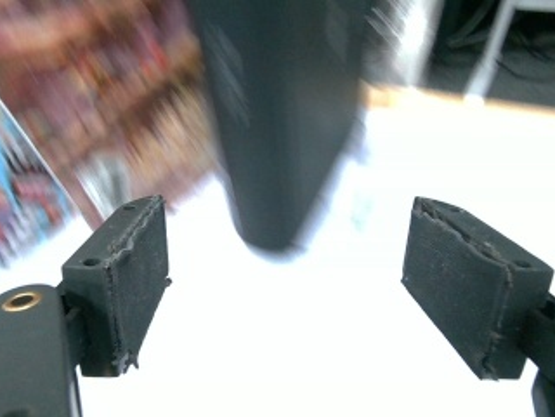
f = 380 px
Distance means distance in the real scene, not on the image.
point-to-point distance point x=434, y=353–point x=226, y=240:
13.5 centimetres
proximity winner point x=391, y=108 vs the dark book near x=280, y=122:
the dark book near x=280, y=122
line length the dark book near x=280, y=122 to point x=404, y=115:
18.9 centimetres
